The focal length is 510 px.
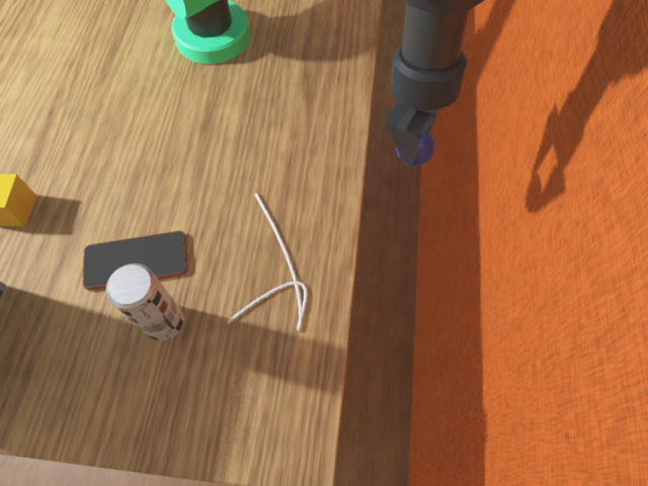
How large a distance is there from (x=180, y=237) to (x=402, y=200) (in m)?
1.117

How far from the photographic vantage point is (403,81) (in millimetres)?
469

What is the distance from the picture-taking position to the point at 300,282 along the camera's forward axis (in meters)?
0.688

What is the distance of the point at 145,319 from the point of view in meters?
0.576

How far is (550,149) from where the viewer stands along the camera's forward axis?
0.575m

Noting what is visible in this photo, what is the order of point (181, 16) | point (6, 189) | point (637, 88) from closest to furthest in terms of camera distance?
point (637, 88), point (6, 189), point (181, 16)

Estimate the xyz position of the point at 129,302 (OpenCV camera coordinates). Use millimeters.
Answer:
(-207, 63, 539)

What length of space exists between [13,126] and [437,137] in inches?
41.41

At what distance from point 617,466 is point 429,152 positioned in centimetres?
33.4

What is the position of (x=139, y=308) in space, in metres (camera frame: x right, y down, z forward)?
(-0.199, 0.070, 0.546)

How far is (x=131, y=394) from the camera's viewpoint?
2.057ft

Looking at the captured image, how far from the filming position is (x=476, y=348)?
2.627 ft

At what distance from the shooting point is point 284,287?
2.250ft

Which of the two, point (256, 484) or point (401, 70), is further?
point (256, 484)

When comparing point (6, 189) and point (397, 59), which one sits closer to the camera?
point (397, 59)

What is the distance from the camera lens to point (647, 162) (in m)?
0.377

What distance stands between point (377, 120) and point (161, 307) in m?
1.450
